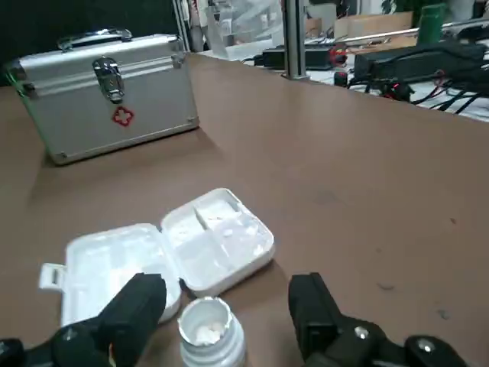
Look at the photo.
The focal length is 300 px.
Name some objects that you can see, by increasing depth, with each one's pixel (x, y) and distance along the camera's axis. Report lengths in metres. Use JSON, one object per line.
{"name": "white plastic bottle", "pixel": [211, 335], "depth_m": 0.147}
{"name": "white pill box", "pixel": [211, 242], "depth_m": 0.242}
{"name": "silver first aid case", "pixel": [103, 91], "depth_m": 0.445}
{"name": "black power supply", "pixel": [419, 63], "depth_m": 0.617}
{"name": "green cylinder", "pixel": [432, 19], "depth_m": 0.762}
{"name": "black power supply", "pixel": [318, 56], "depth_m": 0.858}
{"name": "cardboard box", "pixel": [354, 25], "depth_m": 1.209}

